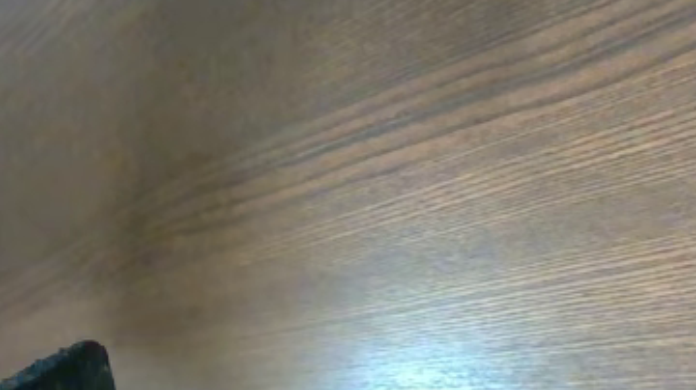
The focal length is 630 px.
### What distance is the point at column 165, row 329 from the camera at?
45.4 centimetres

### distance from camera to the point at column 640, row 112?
22.2 centimetres

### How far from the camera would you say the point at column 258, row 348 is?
39.7 centimetres

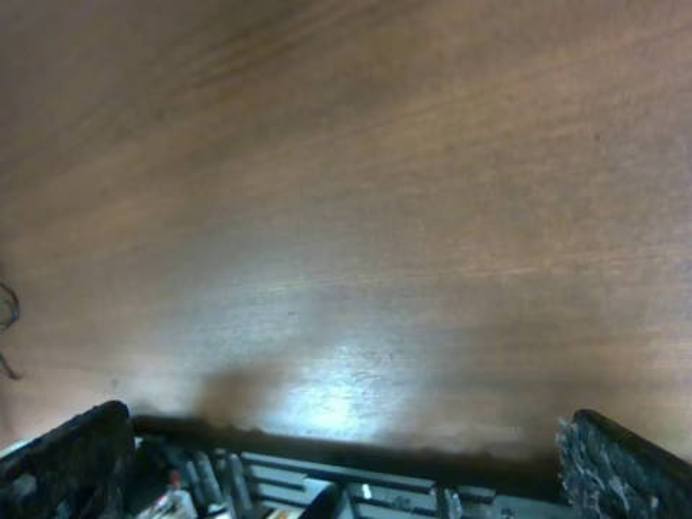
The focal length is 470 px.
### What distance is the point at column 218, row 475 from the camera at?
48.2 centimetres

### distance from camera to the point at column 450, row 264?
30.5 centimetres

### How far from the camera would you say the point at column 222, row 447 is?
47.6 centimetres

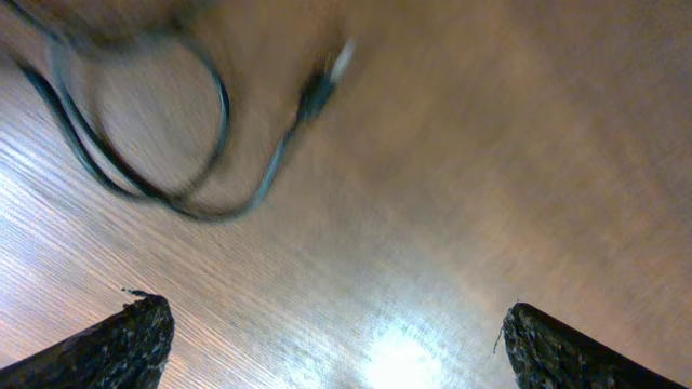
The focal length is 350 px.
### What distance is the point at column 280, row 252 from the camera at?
17.3 centimetres

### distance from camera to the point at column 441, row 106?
15.6 centimetres

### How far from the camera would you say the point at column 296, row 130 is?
15.4 centimetres

